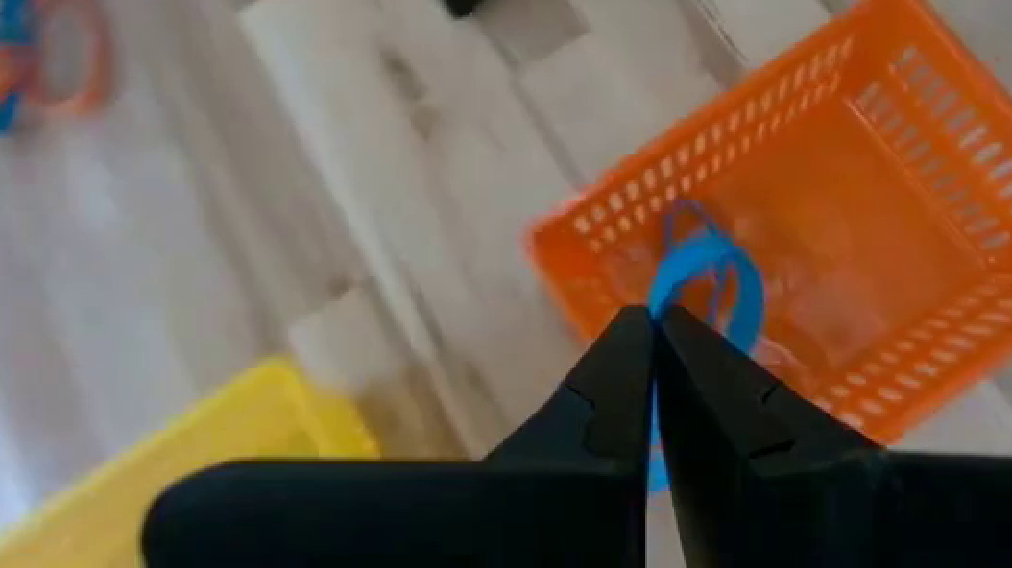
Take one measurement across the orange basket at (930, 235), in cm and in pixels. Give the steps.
Actual span ≈ 10.9 cm
Edge pixels: (723, 96), (941, 402)
Apparent span = √((941 - 723)² + (402 - 96)²) = 376 px
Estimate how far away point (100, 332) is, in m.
0.261
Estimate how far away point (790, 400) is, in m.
0.070
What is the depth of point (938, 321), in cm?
21.9
